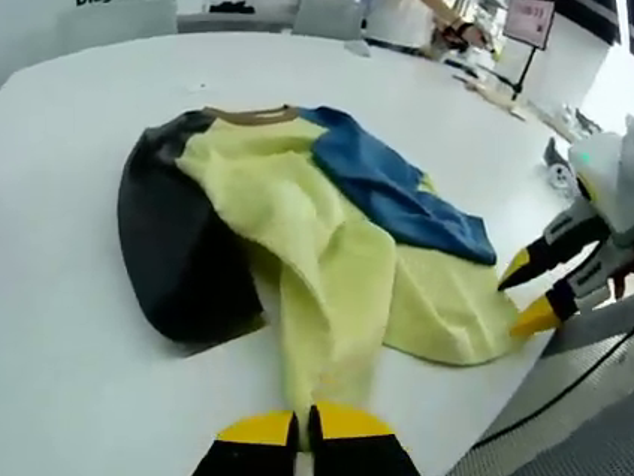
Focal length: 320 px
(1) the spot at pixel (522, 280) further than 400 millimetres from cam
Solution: Nope.
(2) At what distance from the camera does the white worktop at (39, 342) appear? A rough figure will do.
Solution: Roughly 14 centimetres.
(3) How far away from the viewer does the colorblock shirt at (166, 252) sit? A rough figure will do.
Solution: Roughly 20 centimetres.
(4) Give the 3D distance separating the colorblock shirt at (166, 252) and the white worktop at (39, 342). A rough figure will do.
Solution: Roughly 12 centimetres.
